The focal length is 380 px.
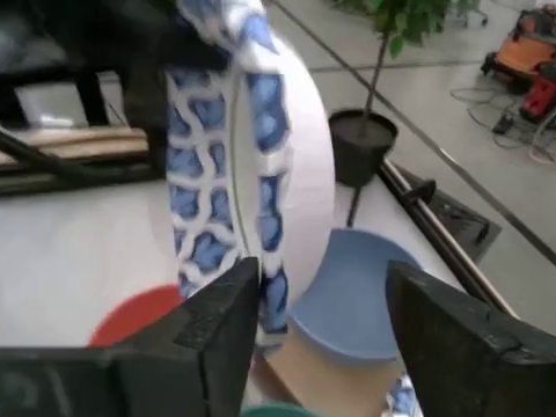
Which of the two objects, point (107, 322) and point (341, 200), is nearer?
point (107, 322)

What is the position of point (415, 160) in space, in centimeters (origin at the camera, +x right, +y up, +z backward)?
(91.8, 32.1, -247.9)

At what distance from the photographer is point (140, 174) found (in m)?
0.63

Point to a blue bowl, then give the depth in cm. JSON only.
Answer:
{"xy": [355, 291], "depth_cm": 40.8}

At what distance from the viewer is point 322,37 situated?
12.610 feet

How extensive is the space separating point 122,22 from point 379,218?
50.7cm

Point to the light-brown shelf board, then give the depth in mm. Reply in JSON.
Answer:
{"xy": [314, 388], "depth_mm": 360}

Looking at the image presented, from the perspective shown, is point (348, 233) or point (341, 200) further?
point (341, 200)

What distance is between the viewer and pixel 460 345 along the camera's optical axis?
6.6 centimetres

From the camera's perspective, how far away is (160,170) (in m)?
0.64

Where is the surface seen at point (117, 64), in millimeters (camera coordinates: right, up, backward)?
(-79, 72, -188)

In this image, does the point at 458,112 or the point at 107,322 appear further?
the point at 458,112

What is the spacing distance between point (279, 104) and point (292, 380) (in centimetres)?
32.3

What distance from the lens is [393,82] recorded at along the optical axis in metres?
3.36

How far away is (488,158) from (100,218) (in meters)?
2.71

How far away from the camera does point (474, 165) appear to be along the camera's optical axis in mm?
2513

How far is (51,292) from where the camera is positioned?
1.520 feet

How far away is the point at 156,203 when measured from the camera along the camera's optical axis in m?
0.59

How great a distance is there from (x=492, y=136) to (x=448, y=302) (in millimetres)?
3235
